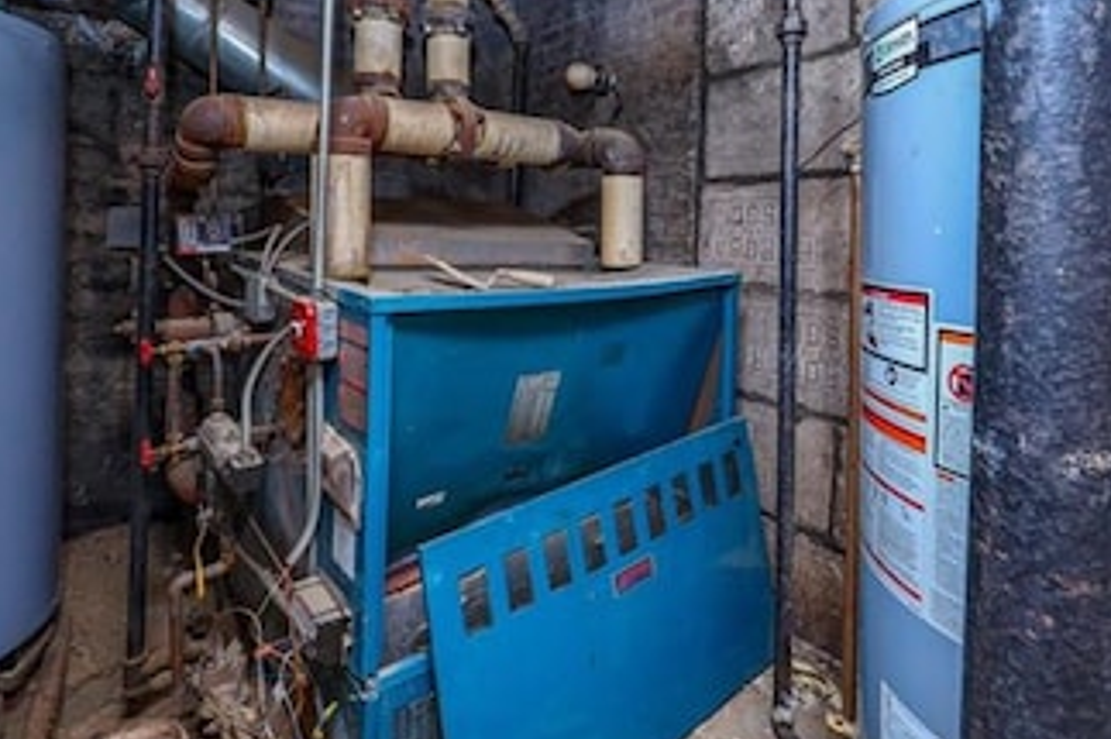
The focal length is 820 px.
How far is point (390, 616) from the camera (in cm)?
134.5
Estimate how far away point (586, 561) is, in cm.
151.8
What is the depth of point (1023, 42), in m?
0.724
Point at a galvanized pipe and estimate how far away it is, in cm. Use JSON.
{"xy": [785, 228], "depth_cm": 167.6}
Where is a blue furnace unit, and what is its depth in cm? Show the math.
Position in the image: (490, 455)
Edges: (331, 730), (613, 276)
Apparent span = sqrt((613 - 331)^2 + (730 - 276)^2) = 534 px
Actual span: about 94.5 cm
Distance from the camera = focal length * actual span / apparent span = 820 * 94.5 / 534 = 145.1 cm
